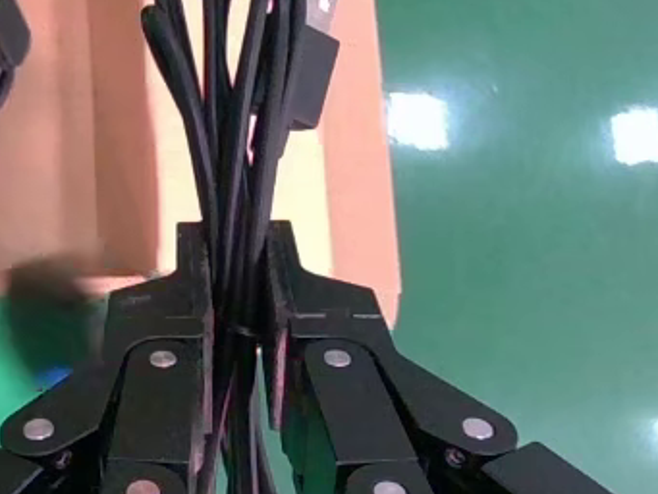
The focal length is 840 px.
I need the actual distance from the surface at <149, 423> to the box floor at <82, 122>, not the on-screen one. -> That's roughly 379 mm.
Based on this photo, what's the distance between the surface at <170, 369> and the surface at <228, 400>? -> About 36 mm, straight-line.
Give an estimate of the distance between the surface at <101, 411> and the surface at <109, 439>. -> My estimate is 4 mm.
how far is the surface at <170, 460> from the surface at <118, 20> in real life -> Best guess: 390 mm.
Relative to the camera, is the box floor at <82, 122> nearer than the surface at <149, 423>? Reply YES or NO. -> NO.
between the surface at <228, 400> and the surface at <170, 369> which is further from camera -> The surface at <228, 400> is the more distant one.
